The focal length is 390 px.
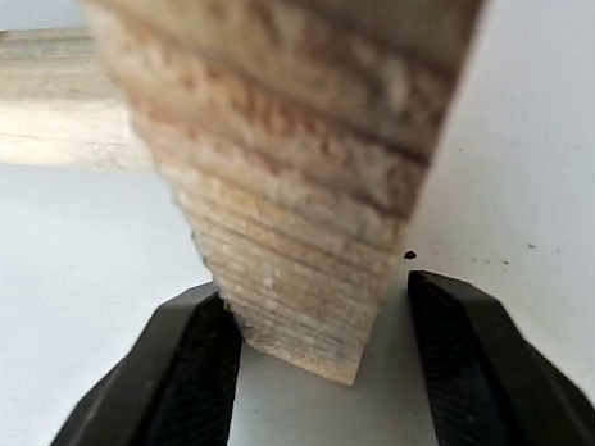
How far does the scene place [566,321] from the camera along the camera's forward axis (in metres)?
0.088

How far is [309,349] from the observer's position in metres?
0.079

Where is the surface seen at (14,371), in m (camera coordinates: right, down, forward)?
(-0.069, 0.036, 0.095)

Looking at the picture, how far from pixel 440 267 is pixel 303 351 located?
1.72 inches

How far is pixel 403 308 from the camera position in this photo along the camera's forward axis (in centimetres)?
9.5

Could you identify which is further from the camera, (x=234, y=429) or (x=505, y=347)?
(x=234, y=429)

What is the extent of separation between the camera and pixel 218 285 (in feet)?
0.229

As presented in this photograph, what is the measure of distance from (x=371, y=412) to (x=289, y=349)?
2.3 centimetres

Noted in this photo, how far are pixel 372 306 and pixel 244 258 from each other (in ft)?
0.070

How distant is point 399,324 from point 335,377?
21mm

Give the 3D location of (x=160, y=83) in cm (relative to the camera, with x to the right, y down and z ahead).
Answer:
(-1.4, -1.4, 4.1)

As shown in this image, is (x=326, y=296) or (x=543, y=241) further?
(x=543, y=241)

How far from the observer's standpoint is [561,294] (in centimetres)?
9.2

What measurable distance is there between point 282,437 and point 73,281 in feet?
0.228

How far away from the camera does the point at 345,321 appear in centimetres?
6.4

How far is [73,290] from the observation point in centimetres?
10.5

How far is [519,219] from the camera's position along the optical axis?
106mm

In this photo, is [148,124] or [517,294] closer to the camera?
[148,124]

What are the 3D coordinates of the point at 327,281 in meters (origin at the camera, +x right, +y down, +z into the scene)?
(0.005, 0.009, 0.058)

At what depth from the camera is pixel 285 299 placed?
0.065 meters
